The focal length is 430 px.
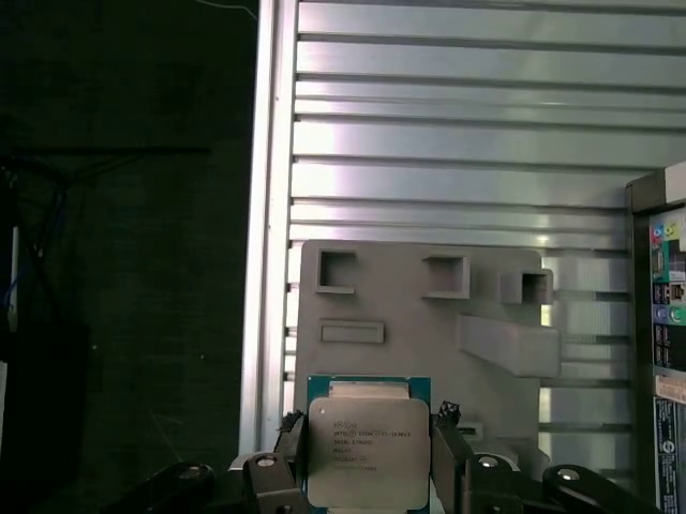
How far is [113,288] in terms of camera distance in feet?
3.984

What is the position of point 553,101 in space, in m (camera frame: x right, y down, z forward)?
(0.202, -0.154, 0.400)

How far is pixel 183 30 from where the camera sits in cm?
126.1

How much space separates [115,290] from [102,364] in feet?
0.697

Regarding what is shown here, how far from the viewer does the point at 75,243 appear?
122.1 centimetres

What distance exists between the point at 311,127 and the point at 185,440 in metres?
1.080

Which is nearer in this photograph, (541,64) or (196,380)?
(541,64)

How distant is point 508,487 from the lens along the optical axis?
0.098m

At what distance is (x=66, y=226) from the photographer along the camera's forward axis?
122.4cm

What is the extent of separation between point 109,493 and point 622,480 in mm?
1281

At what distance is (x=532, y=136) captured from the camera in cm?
39.8

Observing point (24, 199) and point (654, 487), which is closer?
point (654, 487)

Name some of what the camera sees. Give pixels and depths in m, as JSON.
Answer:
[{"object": "cpu", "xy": [367, 443], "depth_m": 0.149}, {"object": "grey plastic block", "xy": [418, 322], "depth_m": 0.378}]

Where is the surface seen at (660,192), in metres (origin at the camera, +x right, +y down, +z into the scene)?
(0.261, -0.058, 0.343)

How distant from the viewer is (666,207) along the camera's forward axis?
1.132ft

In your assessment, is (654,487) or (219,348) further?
(219,348)

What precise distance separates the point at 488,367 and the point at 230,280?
0.950 meters

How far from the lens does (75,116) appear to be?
1244mm
